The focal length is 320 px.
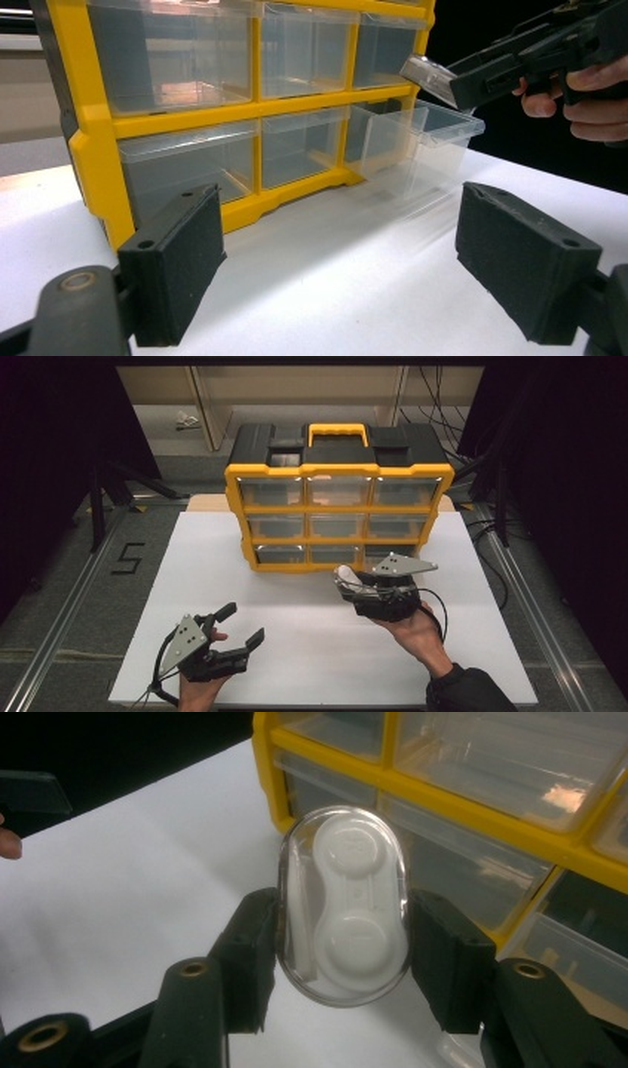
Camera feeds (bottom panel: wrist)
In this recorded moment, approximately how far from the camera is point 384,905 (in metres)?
0.082

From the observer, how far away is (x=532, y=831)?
0.174 meters

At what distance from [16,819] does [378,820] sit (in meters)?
0.490

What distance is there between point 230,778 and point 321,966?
438mm

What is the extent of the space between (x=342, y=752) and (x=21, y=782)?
0.211 meters

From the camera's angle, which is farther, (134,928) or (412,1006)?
(134,928)

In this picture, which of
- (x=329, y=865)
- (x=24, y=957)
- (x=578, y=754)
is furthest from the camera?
(x=24, y=957)

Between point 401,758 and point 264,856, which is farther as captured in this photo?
point 264,856

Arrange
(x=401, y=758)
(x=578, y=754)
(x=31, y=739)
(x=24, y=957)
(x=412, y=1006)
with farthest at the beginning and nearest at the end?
(x=31, y=739)
(x=24, y=957)
(x=412, y=1006)
(x=401, y=758)
(x=578, y=754)

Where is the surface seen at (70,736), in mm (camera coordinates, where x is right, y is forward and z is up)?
(-294, 386, 185)

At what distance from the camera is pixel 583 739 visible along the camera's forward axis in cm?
14.3

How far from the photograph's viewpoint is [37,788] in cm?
20.1

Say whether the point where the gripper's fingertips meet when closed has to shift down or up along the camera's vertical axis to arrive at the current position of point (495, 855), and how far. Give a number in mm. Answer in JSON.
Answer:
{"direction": "up", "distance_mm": 27}

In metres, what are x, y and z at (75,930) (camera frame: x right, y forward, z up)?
(-0.223, 0.300, -0.038)

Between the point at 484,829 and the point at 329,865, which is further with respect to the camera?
the point at 484,829

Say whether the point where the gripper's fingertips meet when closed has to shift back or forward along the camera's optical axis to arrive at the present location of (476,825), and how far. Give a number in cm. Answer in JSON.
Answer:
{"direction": "forward", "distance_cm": 8.0}

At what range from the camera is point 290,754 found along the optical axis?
28.1 centimetres

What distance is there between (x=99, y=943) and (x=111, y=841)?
149 mm

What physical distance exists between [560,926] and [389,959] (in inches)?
5.04

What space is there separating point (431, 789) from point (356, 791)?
6.0cm

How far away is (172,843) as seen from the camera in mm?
374

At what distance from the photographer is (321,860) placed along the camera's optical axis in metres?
0.084

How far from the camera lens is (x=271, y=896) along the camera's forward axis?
0.084 meters

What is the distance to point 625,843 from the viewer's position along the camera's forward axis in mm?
149

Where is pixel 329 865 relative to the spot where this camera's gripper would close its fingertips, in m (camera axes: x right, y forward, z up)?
(-0.005, -0.029, 0.013)

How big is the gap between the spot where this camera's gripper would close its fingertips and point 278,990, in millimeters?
159

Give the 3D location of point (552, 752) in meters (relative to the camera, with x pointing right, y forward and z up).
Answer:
(0.115, 0.153, 0.066)
